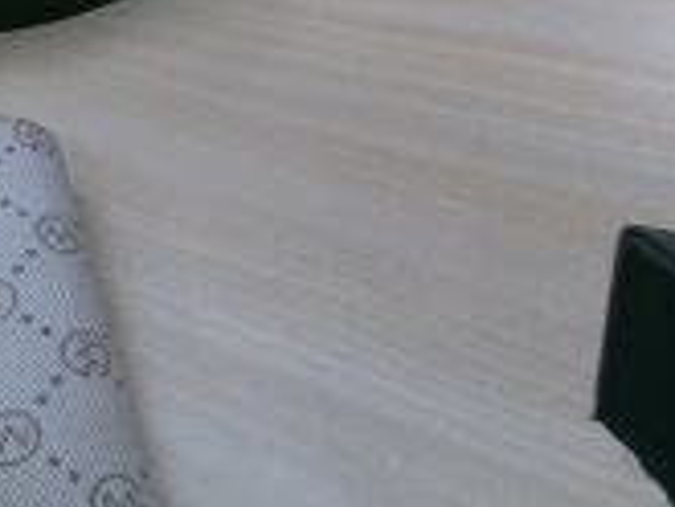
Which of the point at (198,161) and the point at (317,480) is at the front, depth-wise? The point at (317,480).
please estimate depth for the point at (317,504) 14.6 centimeters.
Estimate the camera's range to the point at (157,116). 18.9 centimeters.
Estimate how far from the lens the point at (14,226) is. 14.5 centimeters.
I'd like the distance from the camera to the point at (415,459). 15.1 centimeters.
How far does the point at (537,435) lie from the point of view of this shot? 15.4 centimeters.
